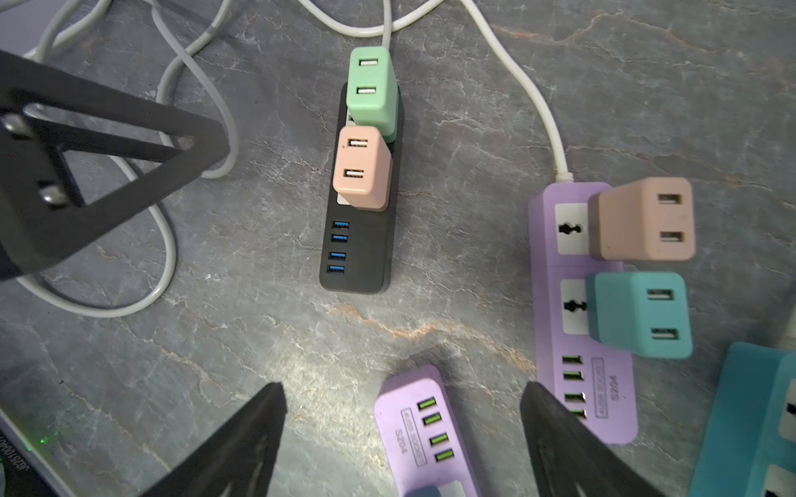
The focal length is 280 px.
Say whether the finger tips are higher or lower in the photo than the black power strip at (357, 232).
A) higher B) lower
B
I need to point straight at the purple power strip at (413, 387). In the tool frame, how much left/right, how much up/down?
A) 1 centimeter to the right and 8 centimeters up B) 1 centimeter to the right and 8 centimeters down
B
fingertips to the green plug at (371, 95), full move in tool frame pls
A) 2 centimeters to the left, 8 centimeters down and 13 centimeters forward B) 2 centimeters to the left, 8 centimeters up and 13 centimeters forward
B
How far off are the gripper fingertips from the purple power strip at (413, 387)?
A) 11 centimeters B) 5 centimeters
A
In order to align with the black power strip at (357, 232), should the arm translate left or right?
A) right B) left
B
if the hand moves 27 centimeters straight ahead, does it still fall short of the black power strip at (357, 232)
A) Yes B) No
B
